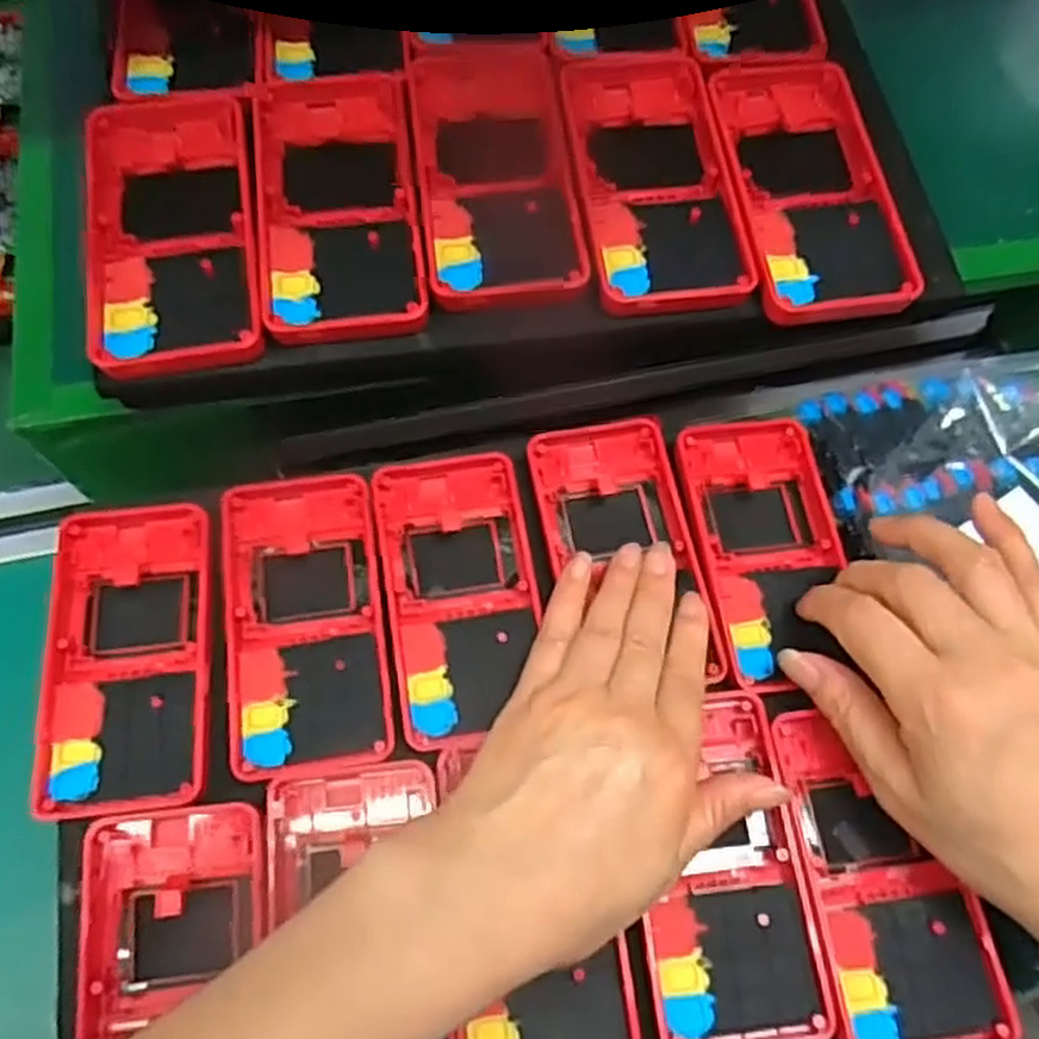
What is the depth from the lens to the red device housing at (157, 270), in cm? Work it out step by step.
Edge pixels: (157, 99), (176, 372)
Physical span across the line of sight: about 10.9 cm
Span in the image = sqrt((176 - 157)^2 + (372 - 99)^2) = 274 px
Focal length: about 860 px
Depth = focal length * physical span / span in the image = 860 * 10.9 / 274 = 34.2 cm
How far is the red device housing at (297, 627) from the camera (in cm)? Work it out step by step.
Edge pixels: (288, 479), (315, 776)
Physical span across the line of sight: about 12.2 cm
Span in the image = sqrt((315 - 288)^2 + (776 - 479)^2) = 298 px
Depth = focal length * physical span / span in the image = 860 * 12.2 / 298 = 35.2 cm
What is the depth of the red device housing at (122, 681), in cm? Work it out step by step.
Edge pixels: (130, 508), (118, 813)
Physical span across the line of sight: about 12.3 cm
Span in the image = sqrt((130 - 118)^2 + (813 - 508)^2) = 305 px
Depth = focal length * physical span / span in the image = 860 * 12.3 / 305 = 34.7 cm
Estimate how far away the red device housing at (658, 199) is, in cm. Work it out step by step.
Edge pixels: (629, 53), (683, 311)
Physical span across the line of sight: about 11.0 cm
Span in the image = sqrt((683 - 629)^2 + (311 - 53)^2) = 264 px
Depth = focal length * physical span / span in the image = 860 * 11.0 / 264 = 35.8 cm
